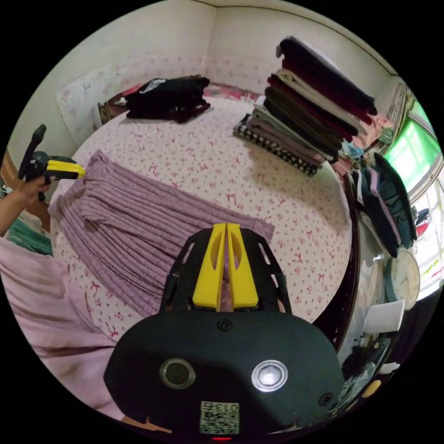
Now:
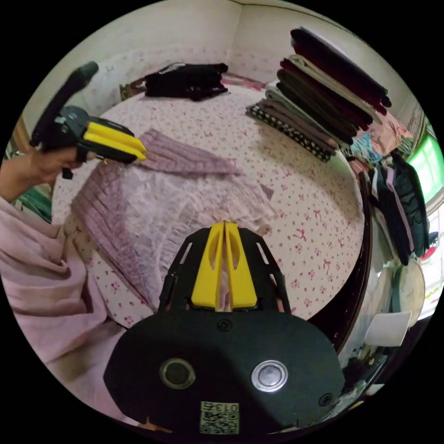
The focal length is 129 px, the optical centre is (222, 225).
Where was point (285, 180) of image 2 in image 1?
[280, 209]
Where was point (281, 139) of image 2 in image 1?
[270, 160]
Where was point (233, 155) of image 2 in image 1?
[232, 190]
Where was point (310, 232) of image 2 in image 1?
[305, 254]
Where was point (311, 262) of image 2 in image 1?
[309, 280]
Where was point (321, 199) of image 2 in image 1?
[312, 219]
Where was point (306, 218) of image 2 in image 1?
[301, 242]
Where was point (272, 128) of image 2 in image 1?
[260, 148]
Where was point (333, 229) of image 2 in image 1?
[324, 245]
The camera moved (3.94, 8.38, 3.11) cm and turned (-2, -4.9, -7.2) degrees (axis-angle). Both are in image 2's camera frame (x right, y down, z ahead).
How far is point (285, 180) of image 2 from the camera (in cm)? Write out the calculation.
In image 1: (280, 209)
Lens distortion: too large to triangulate
Estimated depth ~ 31.7 cm
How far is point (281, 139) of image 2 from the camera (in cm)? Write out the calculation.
In image 1: (270, 160)
Lens distortion: too large to triangulate
Estimated depth ~ 40.4 cm
